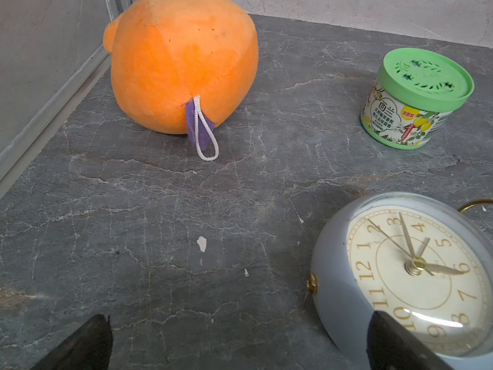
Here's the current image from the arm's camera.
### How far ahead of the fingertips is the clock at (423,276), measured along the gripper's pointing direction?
2.2cm

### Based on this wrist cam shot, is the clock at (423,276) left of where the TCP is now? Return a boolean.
false

